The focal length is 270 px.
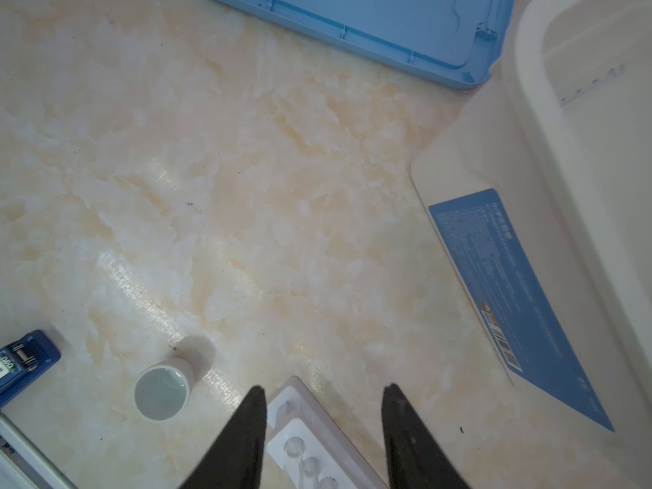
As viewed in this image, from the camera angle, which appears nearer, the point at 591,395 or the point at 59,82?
the point at 591,395

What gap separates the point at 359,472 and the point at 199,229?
268 millimetres

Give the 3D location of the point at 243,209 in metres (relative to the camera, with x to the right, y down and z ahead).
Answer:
(-0.082, -0.032, 0.271)

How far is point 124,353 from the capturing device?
0.254m

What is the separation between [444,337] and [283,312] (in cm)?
17.6

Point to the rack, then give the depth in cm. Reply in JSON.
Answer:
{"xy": [305, 440], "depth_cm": 22.8}

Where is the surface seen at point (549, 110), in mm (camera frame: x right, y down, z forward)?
(98, -55, 122)

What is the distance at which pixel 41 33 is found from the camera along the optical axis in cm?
24.7

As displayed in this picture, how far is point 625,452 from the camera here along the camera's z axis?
18.9 cm

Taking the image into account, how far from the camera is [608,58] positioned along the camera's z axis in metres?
0.252

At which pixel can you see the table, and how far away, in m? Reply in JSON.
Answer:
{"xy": [230, 190], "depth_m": 0.269}

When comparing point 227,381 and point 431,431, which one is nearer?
point 227,381

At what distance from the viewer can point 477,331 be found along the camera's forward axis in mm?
305

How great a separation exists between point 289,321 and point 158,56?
272 millimetres

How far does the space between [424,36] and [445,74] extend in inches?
1.69

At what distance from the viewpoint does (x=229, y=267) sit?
10.55 inches

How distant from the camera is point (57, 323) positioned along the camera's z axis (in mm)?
246

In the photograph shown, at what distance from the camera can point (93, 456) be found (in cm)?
24.9

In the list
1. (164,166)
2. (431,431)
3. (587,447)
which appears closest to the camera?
(164,166)
